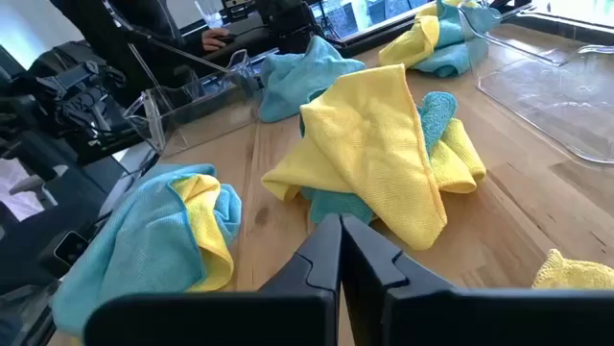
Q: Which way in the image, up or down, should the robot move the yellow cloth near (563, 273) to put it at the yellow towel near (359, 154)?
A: up
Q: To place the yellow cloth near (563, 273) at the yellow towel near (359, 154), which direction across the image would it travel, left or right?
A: left
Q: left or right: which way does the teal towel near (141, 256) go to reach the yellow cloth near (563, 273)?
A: right
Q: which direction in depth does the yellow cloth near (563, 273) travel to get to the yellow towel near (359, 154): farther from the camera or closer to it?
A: farther
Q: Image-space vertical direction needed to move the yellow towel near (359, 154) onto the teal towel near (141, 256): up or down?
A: down
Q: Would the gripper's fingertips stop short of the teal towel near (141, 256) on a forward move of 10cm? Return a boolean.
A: True
